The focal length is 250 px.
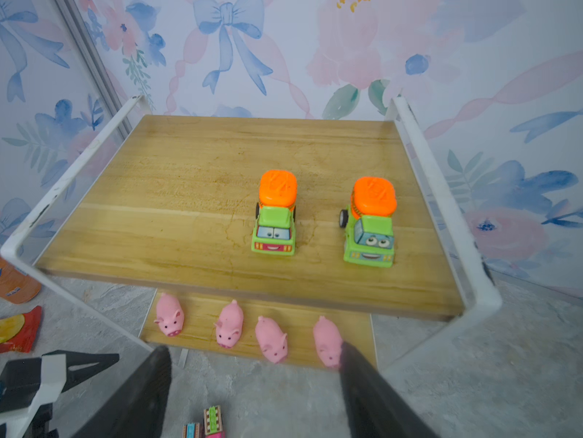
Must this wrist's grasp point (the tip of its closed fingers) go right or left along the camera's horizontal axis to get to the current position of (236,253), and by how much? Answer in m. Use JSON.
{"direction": "left", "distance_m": 0.025}

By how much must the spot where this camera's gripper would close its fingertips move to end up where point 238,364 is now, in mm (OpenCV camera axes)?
(-79, 190, 332)

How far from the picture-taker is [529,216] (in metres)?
0.503

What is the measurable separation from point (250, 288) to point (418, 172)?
0.176 metres

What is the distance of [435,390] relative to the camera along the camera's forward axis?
1.433 ft

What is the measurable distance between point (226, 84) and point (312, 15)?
8.32 inches

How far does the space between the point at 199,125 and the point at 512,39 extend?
405 mm

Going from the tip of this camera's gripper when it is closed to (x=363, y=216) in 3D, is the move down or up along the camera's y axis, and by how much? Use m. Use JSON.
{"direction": "up", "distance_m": 0.051}

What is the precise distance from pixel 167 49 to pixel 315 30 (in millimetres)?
326

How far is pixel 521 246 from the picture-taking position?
0.548 metres

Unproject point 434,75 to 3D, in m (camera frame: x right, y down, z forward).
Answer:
(0.209, -0.200, 0.400)

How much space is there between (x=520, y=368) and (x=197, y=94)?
0.788 meters

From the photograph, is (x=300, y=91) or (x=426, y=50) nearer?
(x=426, y=50)

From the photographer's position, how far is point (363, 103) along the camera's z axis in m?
0.458

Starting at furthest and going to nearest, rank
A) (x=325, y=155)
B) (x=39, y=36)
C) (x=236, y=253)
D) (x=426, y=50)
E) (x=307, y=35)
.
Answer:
(x=39, y=36)
(x=307, y=35)
(x=426, y=50)
(x=325, y=155)
(x=236, y=253)

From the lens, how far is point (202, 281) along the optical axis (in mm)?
158

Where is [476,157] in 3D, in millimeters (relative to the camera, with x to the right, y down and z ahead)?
(304, -96, 462)

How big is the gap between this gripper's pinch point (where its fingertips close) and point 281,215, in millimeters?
83

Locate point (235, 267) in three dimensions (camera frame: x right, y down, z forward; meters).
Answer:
(-0.039, 0.032, 0.166)

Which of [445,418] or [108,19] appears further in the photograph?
[108,19]

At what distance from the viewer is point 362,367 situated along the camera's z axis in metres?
0.082

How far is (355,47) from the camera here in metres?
0.404

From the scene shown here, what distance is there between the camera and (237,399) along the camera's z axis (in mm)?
395

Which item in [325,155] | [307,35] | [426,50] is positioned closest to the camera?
[325,155]

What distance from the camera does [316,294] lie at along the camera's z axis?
0.160 meters

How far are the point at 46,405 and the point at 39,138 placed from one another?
22.39 inches

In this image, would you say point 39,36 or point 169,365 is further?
point 39,36
